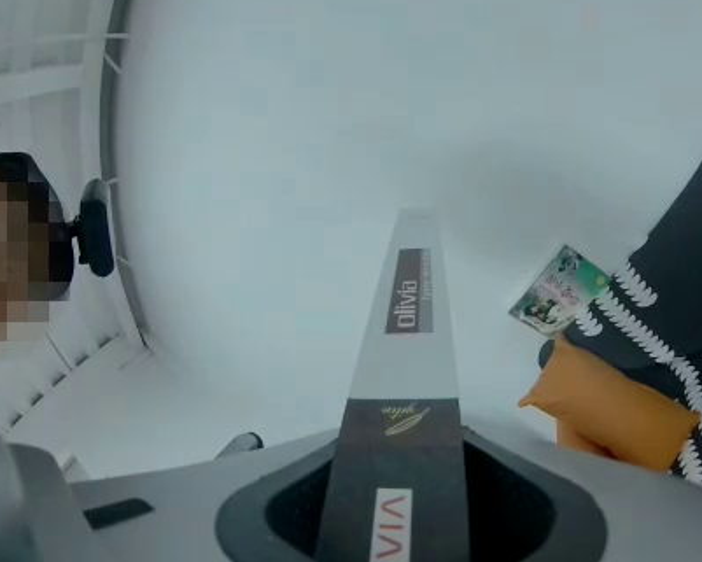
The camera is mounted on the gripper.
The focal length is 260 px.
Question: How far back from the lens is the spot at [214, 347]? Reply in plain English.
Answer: Seen from the camera, the spot at [214, 347] lies at a depth of 1480 millimeters.

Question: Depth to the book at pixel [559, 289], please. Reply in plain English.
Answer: The distance from the camera to the book at pixel [559, 289] is 472 millimeters.

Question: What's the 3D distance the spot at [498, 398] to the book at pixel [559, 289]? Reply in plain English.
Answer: distance from the spot at [498, 398] to the book at pixel [559, 289] is roughly 416 millimeters

